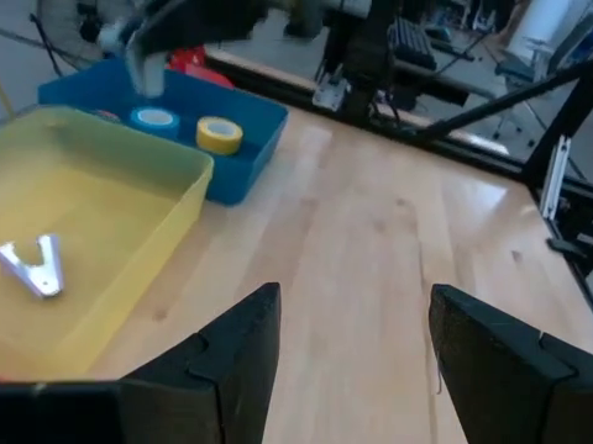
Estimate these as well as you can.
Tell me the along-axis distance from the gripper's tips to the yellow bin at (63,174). The yellow bin at (63,174): 32.8 centimetres.
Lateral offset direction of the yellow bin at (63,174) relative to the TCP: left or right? Left, that's it.
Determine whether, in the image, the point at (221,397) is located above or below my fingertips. In the image, the point at (221,397) is below the fingertips.
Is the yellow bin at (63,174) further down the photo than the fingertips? No.
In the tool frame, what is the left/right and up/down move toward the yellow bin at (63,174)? Go 28.6 centimetres left and 3.9 centimetres down.
